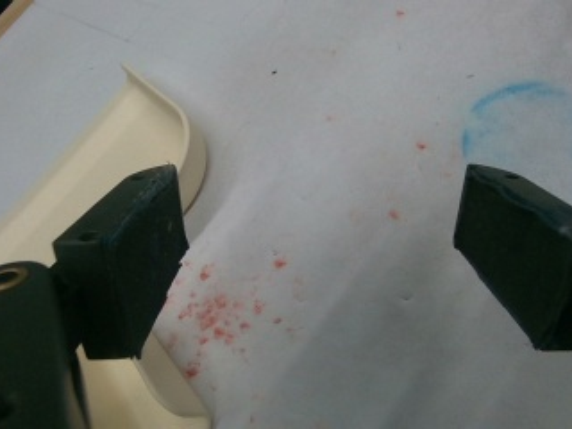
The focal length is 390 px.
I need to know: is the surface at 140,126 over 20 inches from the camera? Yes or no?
No
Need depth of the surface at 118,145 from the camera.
I'd estimate 8.3 inches.
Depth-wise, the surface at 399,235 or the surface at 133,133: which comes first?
Looks like the surface at 399,235.
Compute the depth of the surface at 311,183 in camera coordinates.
Approximately 6.2 inches.
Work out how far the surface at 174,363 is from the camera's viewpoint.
The depth is 5.8 inches.
